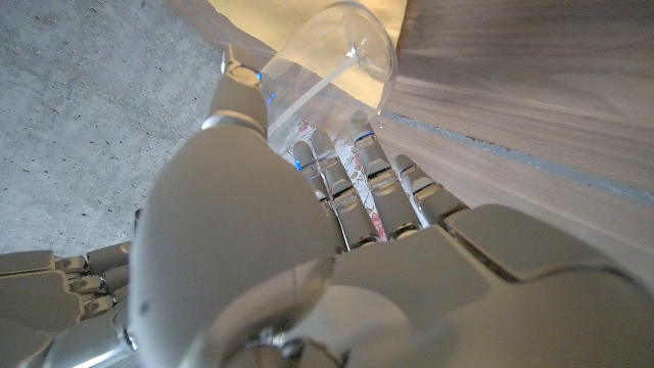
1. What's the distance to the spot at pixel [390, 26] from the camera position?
I'd estimate 15.2 centimetres.
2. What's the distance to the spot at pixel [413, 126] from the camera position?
I'd estimate 28.6 centimetres.
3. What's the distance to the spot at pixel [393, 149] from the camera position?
I'd estimate 42.8 centimetres.
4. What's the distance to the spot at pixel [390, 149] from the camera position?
I'd estimate 44.0 centimetres.
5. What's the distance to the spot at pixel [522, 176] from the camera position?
I'd estimate 22.7 centimetres.
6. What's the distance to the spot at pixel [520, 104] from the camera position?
I'd estimate 15.2 centimetres.
